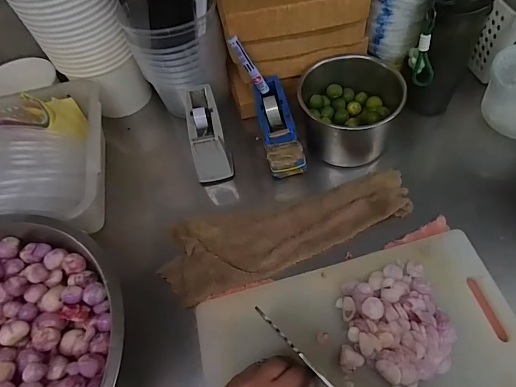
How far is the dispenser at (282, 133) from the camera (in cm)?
56.2
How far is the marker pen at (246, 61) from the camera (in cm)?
52.0
